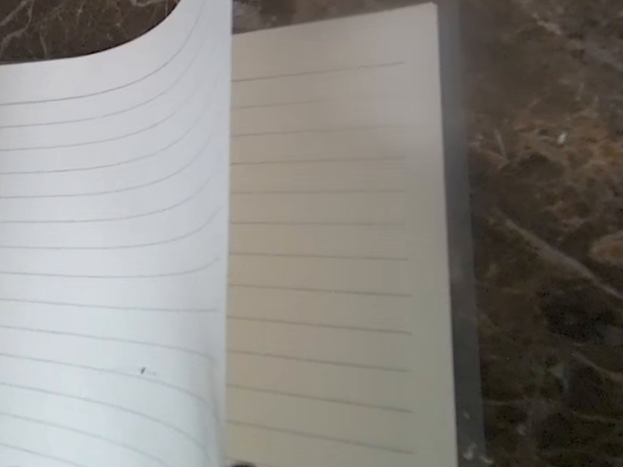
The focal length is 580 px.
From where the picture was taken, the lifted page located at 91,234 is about 198 millimetres away.
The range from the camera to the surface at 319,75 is 191 millimetres.
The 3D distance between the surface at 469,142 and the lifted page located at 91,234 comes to 123 millimetres.
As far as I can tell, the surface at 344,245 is 180 millimetres from the camera.
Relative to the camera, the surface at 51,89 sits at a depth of 214 millimetres.
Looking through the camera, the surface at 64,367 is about 191 millimetres away.
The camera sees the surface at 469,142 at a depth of 179 millimetres.
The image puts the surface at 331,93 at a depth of 190 millimetres.
